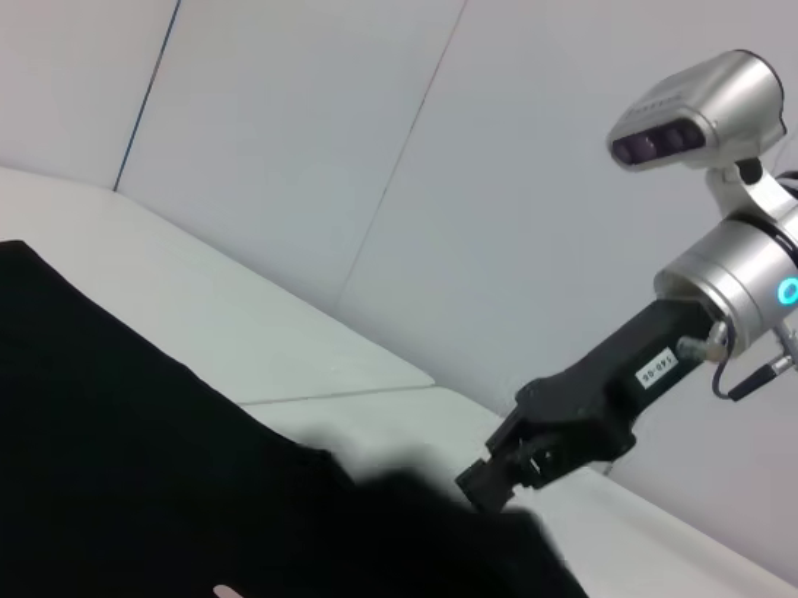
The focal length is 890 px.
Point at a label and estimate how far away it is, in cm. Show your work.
Position in the image: (663, 363)
Endpoints: (641, 382), (673, 354)
Span in pixels = sqrt((673 - 641)^2 + (382 - 354)^2) = 43 px
Real span ≈ 2.3 cm
Depth = focal length * real span / span in pixels = 890 * 2.3 / 43 = 47.6 cm
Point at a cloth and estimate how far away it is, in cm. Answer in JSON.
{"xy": [89, 531], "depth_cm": 43.6}
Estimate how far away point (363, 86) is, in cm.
103.8
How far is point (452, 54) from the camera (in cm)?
98.2
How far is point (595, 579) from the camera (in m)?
0.644
